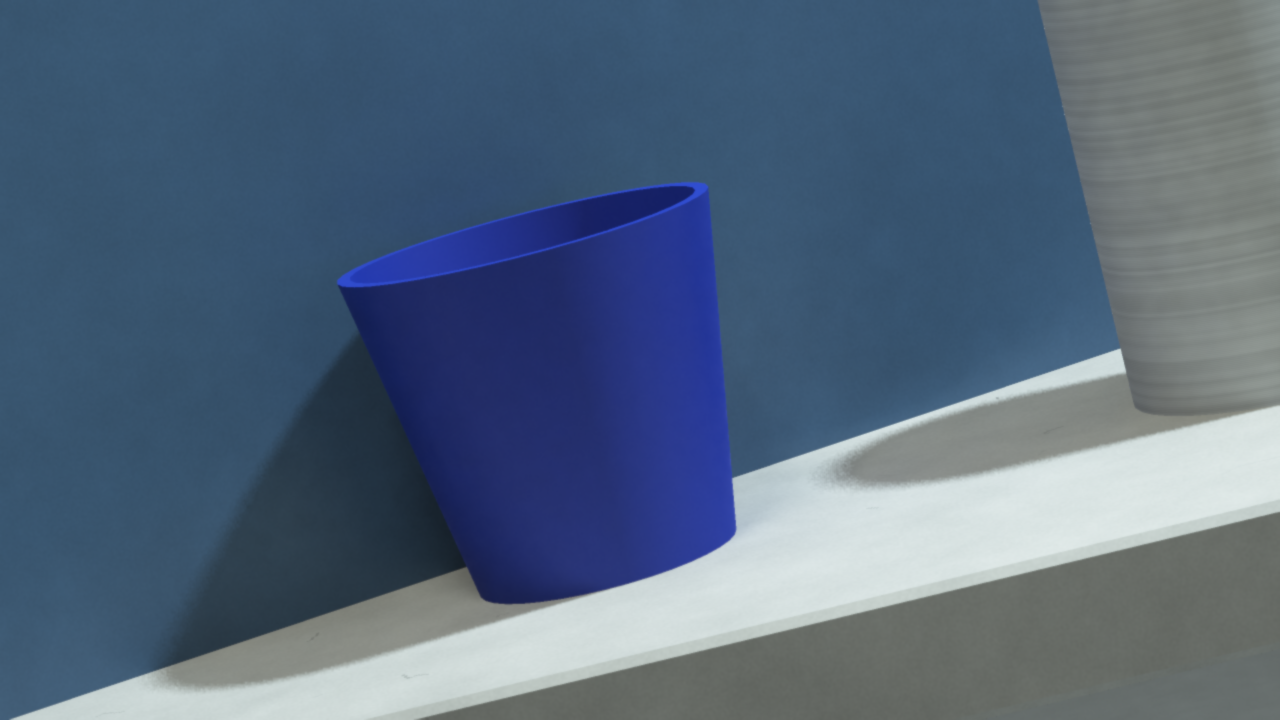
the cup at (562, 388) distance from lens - 33 in
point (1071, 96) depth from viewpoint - 34 in
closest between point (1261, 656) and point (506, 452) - point (506, 452)
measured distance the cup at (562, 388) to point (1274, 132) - 7 in
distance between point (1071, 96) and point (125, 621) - 10 in
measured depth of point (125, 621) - 35 in
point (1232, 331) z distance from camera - 34 in
